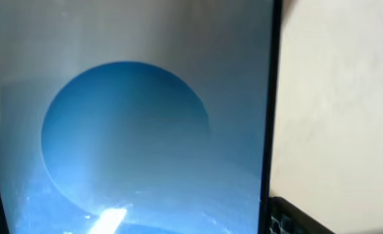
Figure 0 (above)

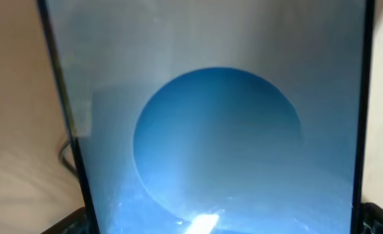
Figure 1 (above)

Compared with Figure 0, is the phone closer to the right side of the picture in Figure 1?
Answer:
yes
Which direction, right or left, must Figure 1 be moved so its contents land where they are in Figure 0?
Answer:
left
